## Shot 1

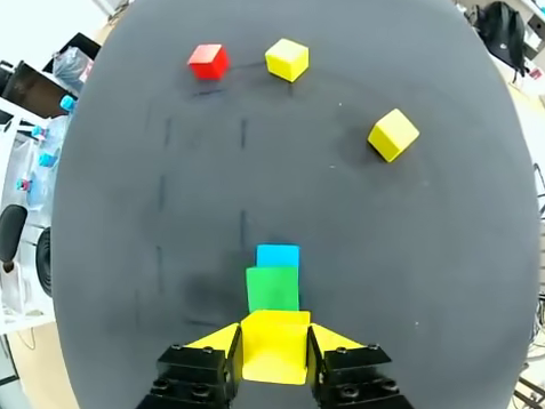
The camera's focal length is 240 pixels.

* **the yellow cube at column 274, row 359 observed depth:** 8.7cm
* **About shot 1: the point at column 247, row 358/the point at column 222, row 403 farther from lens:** the point at column 247, row 358
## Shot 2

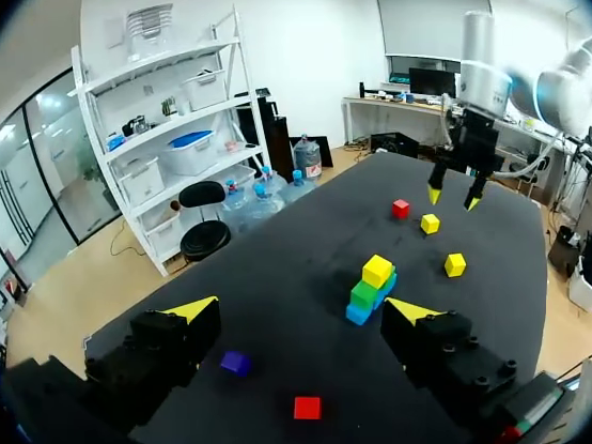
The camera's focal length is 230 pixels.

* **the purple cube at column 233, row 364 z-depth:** 25.8cm
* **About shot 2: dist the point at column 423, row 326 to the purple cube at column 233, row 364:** 28.1cm
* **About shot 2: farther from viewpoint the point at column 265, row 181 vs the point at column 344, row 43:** the point at column 344, row 43
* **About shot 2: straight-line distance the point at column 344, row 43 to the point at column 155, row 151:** 247.9cm
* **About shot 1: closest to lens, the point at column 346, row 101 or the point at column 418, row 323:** the point at column 418, row 323
